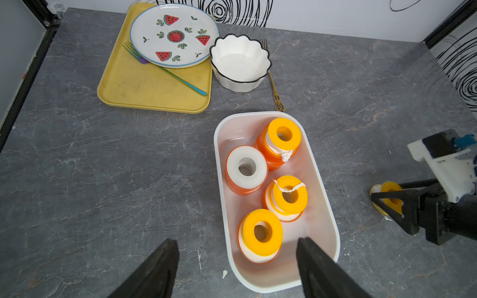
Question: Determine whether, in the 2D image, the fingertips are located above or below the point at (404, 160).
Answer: below

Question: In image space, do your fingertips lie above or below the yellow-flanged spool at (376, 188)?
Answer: below

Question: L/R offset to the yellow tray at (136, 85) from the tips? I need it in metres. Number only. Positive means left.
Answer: +0.216

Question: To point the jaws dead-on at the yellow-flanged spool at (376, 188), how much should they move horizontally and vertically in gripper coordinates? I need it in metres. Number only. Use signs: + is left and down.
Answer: -0.283, +0.129

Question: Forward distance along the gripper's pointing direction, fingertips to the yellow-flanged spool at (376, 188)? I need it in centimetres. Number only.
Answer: 20.5

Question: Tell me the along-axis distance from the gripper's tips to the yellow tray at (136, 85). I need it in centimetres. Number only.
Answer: 31.8

